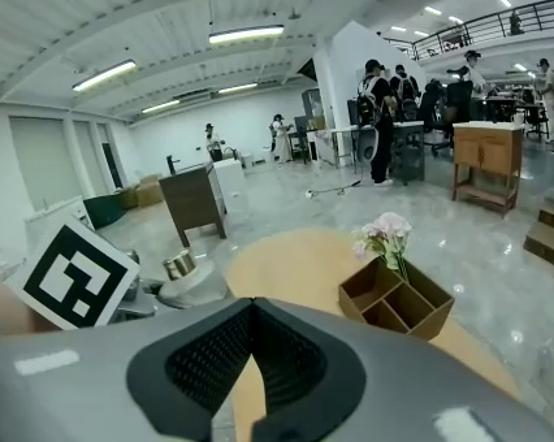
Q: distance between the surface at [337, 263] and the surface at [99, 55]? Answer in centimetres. 396
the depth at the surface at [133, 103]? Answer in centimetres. 373
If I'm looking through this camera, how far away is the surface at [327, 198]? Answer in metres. 2.46
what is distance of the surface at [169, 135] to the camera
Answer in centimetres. 442
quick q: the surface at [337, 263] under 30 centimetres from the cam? no
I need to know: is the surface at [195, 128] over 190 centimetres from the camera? yes
